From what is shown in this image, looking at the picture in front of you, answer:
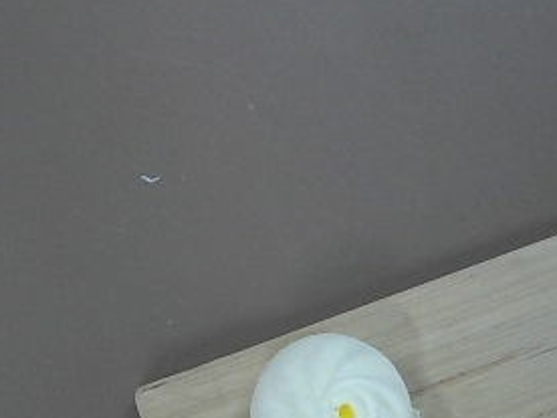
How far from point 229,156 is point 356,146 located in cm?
5.4

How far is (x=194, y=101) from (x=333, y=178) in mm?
66

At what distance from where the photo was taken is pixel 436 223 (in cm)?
39.6

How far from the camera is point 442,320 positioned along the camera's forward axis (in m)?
0.37

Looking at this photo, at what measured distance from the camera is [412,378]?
1.203 ft

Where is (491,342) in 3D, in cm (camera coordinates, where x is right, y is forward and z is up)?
(8.4, 37.3, -5.3)

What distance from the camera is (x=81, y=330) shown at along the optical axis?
0.37 meters

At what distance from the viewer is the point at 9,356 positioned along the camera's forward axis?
36.7 cm

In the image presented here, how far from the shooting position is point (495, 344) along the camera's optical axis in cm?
37.3

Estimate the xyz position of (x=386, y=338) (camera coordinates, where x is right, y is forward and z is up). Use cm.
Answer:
(4.2, 36.9, -5.1)

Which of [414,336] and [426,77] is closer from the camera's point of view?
[414,336]

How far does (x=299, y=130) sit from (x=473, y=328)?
0.11m

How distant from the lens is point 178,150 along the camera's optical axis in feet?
1.28

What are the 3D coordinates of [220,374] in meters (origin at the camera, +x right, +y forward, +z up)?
(-0.022, 0.358, -0.064)

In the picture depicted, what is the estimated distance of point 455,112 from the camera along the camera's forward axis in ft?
1.33

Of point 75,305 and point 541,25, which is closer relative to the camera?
point 75,305

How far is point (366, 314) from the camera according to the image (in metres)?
0.37

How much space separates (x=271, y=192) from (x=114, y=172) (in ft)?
0.21

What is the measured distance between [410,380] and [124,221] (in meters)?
0.13

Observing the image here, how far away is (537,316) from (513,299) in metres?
0.01

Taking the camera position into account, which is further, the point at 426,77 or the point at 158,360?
the point at 426,77
